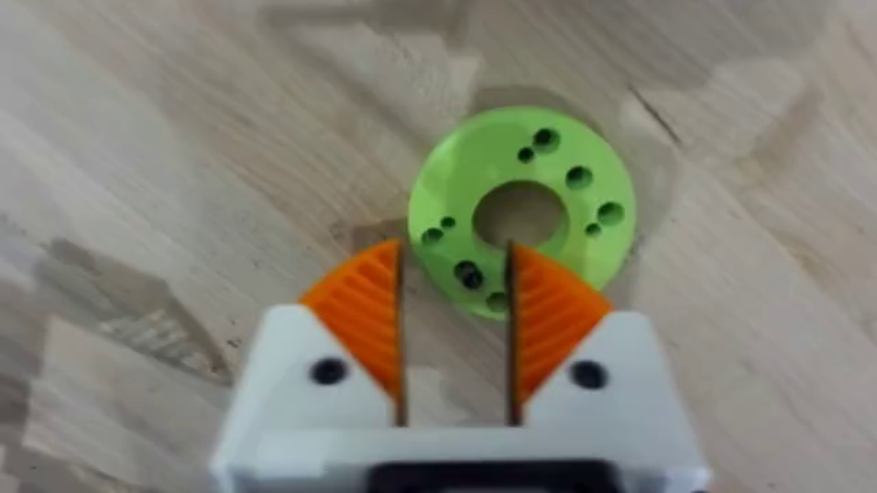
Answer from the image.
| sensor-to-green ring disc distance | 18.5cm. |
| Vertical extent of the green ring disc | 2.0cm. |
